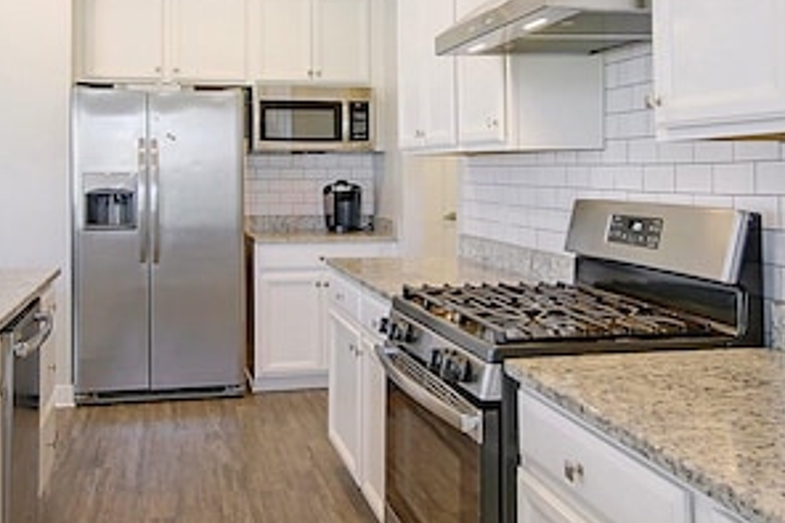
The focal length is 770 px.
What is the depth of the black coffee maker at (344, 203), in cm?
483.2
